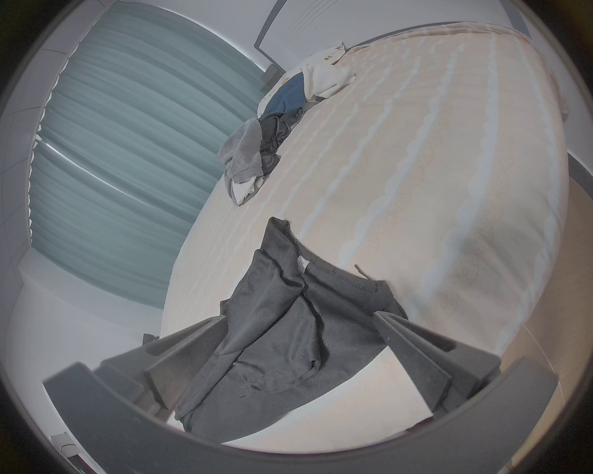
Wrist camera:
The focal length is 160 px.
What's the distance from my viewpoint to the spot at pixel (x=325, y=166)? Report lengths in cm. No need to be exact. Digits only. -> 24
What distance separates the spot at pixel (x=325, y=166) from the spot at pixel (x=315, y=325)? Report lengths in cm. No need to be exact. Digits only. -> 22
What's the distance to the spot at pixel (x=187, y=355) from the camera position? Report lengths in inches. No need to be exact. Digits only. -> 2
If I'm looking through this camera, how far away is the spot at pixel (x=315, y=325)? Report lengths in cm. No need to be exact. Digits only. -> 13
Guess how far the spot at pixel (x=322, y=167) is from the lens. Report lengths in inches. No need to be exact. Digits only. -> 9
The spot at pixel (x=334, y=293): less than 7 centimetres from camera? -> no
